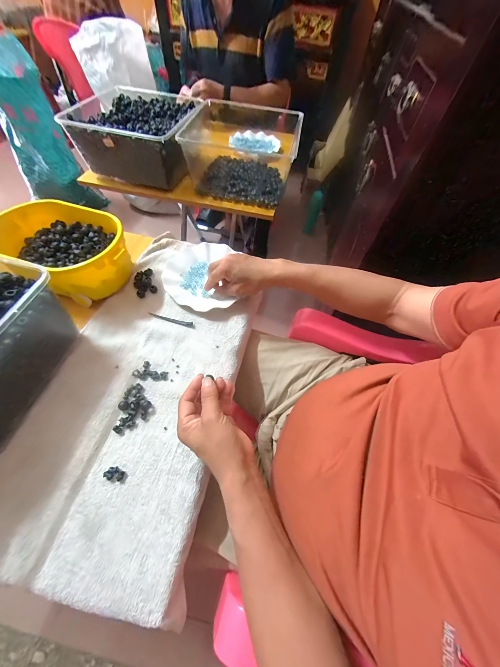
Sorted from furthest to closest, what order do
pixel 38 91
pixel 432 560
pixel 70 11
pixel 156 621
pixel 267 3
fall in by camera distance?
pixel 70 11
pixel 38 91
pixel 267 3
pixel 156 621
pixel 432 560

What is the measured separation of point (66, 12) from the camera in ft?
3.946

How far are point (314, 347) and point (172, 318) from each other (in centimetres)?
29.5

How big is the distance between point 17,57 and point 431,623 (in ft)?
6.300

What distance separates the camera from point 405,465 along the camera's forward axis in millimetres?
221

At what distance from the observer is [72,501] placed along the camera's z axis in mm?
310

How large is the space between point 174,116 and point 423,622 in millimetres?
1073

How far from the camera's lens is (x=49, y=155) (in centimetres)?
114.5

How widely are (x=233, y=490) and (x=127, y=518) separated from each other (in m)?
0.155

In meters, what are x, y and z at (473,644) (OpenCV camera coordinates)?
(0.128, 0.179, 0.137)

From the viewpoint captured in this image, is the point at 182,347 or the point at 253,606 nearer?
the point at 253,606

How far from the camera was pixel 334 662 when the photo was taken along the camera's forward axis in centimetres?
21.9

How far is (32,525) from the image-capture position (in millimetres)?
297

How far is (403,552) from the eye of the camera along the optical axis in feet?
0.614

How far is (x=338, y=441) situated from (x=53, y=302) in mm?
432

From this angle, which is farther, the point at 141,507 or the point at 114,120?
the point at 114,120

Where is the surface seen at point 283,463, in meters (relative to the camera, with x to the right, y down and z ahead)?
(0.047, 0.182, 0.335)

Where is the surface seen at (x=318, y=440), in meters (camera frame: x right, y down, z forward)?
(0.084, 0.132, 0.293)

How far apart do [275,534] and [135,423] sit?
24.1cm

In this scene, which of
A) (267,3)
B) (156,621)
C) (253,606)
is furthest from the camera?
(267,3)

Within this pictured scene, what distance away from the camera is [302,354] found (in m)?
0.485

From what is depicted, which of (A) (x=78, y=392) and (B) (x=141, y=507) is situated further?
(A) (x=78, y=392)

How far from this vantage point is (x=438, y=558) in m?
0.170
